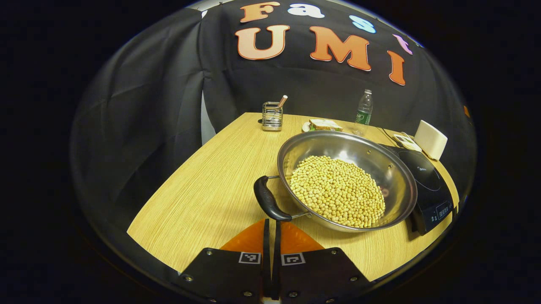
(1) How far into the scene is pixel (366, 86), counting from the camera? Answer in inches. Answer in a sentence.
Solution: The camera is separated from pixel (366, 86) by 20 in.
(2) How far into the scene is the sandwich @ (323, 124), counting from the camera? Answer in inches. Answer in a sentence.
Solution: The camera is separated from the sandwich @ (323, 124) by 18 in.
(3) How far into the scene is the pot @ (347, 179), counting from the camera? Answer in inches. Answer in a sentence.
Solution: The camera is separated from the pot @ (347, 179) by 10 in.
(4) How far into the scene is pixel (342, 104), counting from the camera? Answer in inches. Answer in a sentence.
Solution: The camera is separated from pixel (342, 104) by 25 in.
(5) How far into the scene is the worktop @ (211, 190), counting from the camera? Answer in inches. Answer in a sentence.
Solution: The camera is separated from the worktop @ (211, 190) by 9 in.
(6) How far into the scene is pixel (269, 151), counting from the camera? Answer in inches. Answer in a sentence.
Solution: The camera is separated from pixel (269, 151) by 14 in.
